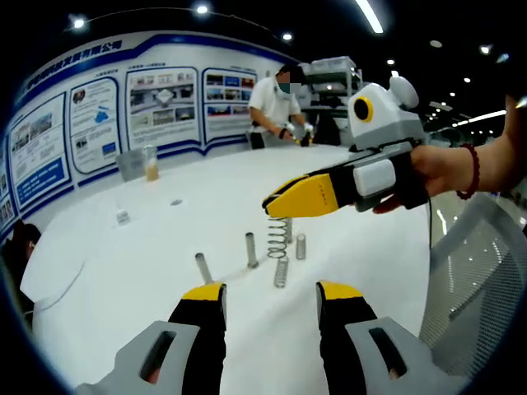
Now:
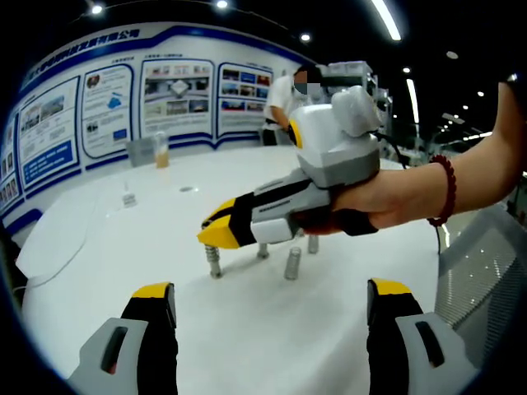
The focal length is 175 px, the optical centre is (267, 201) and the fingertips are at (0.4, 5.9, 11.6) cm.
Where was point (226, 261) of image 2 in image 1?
[217, 272]
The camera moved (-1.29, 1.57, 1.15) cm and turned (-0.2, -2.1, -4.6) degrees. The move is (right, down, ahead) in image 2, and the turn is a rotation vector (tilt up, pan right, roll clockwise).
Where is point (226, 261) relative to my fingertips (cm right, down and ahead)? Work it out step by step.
In image 1: (217, 272)
Lens distortion: small
With the camera's turn undone = (217, 272) rotated by (0.2, 2.1, 4.6) degrees = (219, 267)
Shift in x = 219 - 226 = -7 px, too small to triangulate
Estimated depth ≈ 22.8 cm
Right of the camera ≈ -5.8 cm
Down from the camera ≈ 8.3 cm
Offset = (right, down, depth) - fingertips = (-5.8, 8.3, 22.8) - (0.4, 5.9, 11.6) = (-6.2, 2.4, 11.2) cm
If I closed now, would that point be between the fingertips? no
